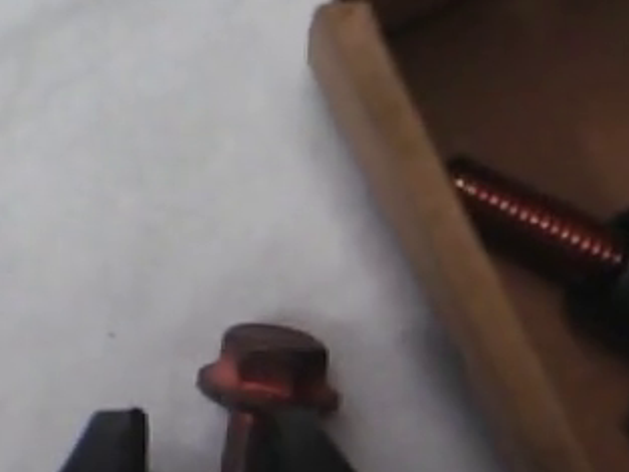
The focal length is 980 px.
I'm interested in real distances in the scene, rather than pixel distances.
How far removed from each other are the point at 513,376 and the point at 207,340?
0.062 meters

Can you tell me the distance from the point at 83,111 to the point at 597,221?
3.10 inches

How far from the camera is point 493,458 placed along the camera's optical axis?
16.0cm

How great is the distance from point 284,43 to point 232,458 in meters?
0.064

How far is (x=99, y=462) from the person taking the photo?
9.2 centimetres

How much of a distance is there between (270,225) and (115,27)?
4.0 centimetres

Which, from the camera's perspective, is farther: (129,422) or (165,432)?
(165,432)

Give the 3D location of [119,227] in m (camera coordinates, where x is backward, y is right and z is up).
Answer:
(-0.153, -0.031, 0.001)

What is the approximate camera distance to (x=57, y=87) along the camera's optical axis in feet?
0.496

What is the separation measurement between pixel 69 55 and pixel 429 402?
78 mm

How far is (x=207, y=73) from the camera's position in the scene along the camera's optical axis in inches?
5.99

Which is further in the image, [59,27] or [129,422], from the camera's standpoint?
[59,27]

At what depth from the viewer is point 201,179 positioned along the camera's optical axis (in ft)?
0.504

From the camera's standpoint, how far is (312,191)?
15.5cm

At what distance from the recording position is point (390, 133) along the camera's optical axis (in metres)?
0.105

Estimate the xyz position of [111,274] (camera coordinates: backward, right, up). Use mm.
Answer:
(-154, -32, -6)

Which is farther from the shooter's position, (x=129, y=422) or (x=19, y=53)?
(x=19, y=53)

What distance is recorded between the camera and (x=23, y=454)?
15.5 cm

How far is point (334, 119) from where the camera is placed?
6.05 inches

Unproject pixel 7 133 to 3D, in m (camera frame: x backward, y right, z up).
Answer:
(-0.151, -0.048, 0.016)
